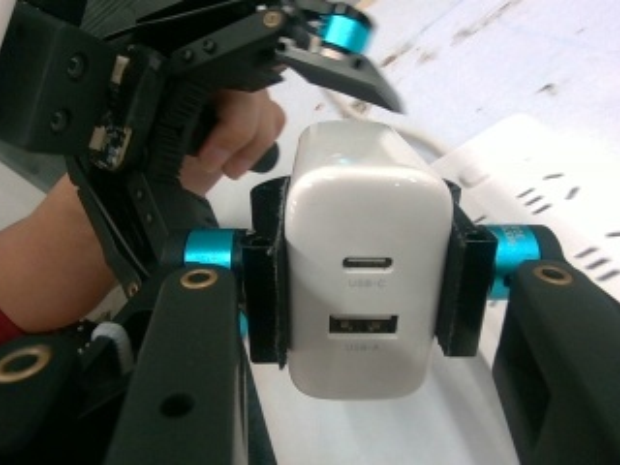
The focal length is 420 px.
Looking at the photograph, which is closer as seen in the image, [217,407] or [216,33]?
[217,407]

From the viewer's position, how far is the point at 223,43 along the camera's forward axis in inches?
5.96

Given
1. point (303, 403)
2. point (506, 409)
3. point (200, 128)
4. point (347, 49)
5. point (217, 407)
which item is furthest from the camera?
point (303, 403)

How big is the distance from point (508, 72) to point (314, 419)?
26.8cm

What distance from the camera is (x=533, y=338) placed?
0.068m

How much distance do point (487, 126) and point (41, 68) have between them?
0.251 meters

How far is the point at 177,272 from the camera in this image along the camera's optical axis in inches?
3.10

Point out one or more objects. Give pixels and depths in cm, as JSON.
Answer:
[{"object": "charger", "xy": [365, 262], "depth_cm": 8.8}]

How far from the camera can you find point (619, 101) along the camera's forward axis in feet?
0.773

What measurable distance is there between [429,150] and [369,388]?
0.221 metres

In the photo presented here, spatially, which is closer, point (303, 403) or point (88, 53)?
point (88, 53)

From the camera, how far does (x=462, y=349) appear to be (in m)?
0.093

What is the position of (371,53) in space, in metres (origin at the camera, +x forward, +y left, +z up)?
(0.427, -0.062, 0.183)

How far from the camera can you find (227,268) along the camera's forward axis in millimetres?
89

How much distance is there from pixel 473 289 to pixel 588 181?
13.6 centimetres

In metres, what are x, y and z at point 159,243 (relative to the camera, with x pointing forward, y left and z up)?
(0.154, 0.055, -0.004)

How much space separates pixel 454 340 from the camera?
3.62 inches

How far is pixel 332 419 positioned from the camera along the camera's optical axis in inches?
8.46
